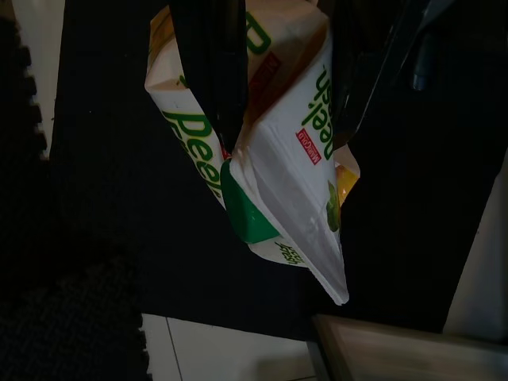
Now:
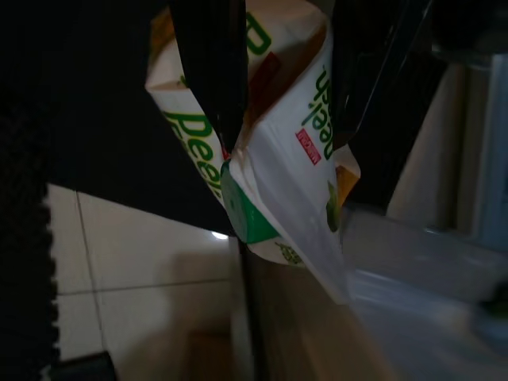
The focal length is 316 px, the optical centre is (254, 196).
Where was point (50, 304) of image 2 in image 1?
out of view
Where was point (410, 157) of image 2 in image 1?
[470, 254]
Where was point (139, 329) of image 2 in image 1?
out of view
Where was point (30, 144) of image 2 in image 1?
[129, 287]
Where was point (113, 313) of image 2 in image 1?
out of view
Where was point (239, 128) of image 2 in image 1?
on the gripper
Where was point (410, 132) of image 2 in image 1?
[467, 233]
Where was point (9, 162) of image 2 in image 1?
[116, 307]
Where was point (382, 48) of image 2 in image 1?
on the gripper
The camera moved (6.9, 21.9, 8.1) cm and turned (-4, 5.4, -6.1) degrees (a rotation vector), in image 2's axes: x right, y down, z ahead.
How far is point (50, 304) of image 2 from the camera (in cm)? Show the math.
In image 1: out of view, so can't triangulate
Estimated depth: about 71.4 cm
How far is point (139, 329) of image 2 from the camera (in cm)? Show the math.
In image 1: out of view, so can't triangulate
Estimated depth: about 80.6 cm
